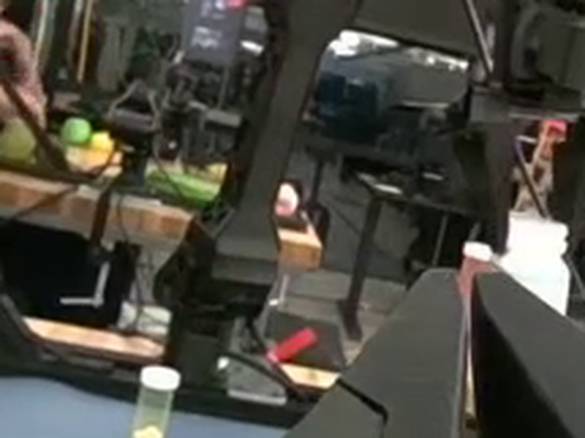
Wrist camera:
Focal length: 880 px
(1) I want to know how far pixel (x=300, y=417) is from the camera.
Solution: 78.5 centimetres
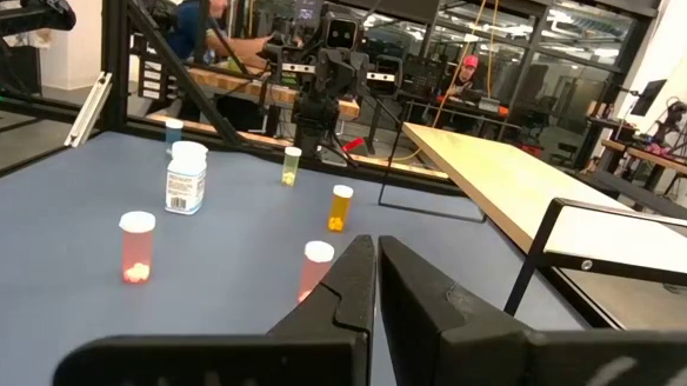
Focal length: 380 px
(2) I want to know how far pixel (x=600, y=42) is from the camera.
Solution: 416.1 centimetres
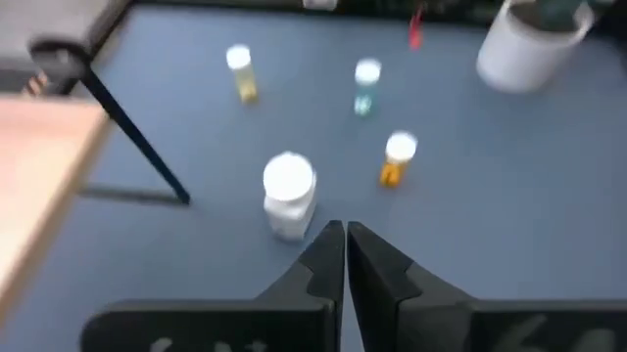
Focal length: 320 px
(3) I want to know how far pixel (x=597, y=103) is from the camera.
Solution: 39.1 centimetres
